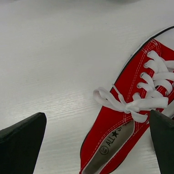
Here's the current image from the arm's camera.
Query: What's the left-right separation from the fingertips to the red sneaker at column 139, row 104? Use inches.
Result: right: 1.7 inches
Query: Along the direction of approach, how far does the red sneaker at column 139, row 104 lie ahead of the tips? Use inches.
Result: ~1.3 inches
